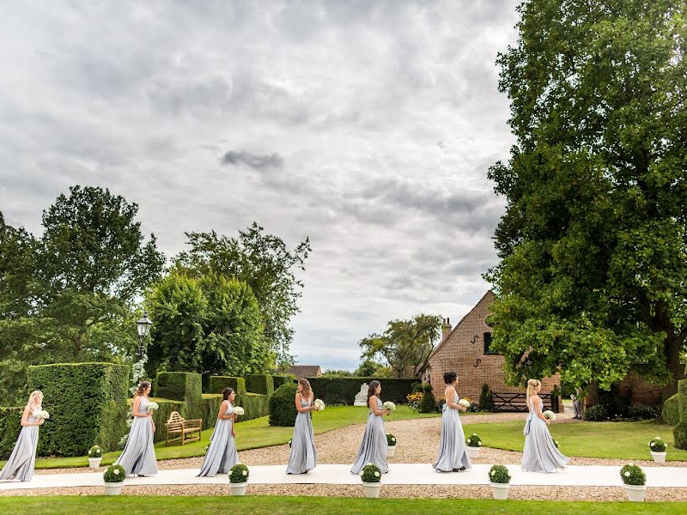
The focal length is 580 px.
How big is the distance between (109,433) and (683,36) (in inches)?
932

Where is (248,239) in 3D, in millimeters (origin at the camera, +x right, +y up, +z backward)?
(-8178, 1518, -50370)

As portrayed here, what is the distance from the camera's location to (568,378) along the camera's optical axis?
1938 centimetres

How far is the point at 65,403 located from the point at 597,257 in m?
19.2

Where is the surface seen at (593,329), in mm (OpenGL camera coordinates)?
(8638, -2474, -20226)

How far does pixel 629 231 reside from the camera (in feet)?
68.2

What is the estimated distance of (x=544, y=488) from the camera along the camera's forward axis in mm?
11260

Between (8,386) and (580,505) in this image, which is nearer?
(580,505)

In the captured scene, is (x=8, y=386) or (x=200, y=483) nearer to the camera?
(x=200, y=483)

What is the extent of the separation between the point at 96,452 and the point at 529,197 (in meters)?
17.2

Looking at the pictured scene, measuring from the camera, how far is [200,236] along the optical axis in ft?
164

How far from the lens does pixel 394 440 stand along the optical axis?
1654cm

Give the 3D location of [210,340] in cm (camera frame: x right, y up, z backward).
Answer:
(-834, -521, -3674)

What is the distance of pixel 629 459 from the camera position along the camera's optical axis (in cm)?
1539

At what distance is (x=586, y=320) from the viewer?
67.0 feet

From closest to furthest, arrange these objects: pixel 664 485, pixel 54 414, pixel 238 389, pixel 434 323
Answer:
pixel 664 485, pixel 54 414, pixel 238 389, pixel 434 323

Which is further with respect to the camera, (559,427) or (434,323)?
(434,323)

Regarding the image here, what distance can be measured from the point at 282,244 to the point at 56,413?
34.0 metres

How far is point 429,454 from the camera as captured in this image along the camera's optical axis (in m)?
16.7

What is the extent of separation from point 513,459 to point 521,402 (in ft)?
76.1

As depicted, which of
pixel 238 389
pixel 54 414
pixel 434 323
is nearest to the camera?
pixel 54 414

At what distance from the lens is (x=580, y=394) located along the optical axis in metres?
20.3

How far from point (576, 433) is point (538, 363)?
2.83m
